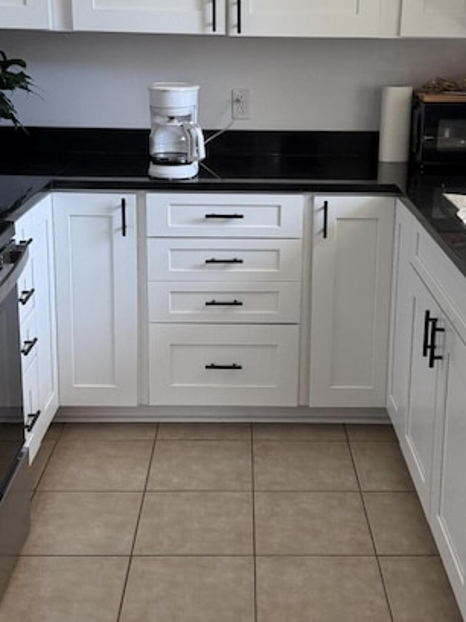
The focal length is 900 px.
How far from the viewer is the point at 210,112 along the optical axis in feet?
11.4

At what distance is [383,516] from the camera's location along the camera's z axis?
8.97 ft

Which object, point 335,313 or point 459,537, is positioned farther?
point 335,313

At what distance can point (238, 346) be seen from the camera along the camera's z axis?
10.4ft

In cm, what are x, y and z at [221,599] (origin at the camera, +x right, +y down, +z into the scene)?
(-3, 74, 236)

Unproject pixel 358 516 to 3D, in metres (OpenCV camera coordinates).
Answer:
(0.38, 0.62, 2.74)

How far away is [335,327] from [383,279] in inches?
9.2

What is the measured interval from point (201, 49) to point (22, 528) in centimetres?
190

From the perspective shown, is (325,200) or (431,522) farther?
(325,200)

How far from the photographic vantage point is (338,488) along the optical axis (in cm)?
289

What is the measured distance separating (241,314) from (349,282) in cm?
39

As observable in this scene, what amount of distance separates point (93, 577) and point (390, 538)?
2.76ft

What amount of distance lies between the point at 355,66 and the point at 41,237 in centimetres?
140

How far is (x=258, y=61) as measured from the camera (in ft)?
11.2

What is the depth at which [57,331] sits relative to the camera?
3111 mm

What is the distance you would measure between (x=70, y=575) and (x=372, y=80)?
6.94 ft

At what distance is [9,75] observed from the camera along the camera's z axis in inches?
120

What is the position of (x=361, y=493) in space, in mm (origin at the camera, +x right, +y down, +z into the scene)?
(409, 573, 2866)

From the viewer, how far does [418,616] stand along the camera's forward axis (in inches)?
90.3

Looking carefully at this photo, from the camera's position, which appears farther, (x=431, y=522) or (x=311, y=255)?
(x=311, y=255)

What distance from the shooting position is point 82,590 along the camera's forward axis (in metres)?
2.40
